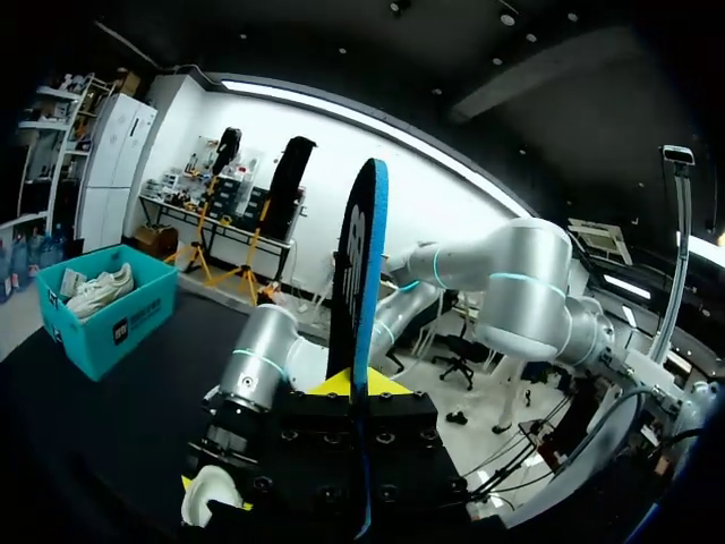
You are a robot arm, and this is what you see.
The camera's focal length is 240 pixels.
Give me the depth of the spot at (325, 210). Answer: 116.1 inches or so.
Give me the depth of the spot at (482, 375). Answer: 121.0 inches or so.
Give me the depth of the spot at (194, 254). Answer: 96.0 inches or so.
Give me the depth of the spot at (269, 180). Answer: 108.5 inches or so.
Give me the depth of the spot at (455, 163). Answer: 109.4 inches or so.
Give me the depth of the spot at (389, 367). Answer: 96.0 inches or so.
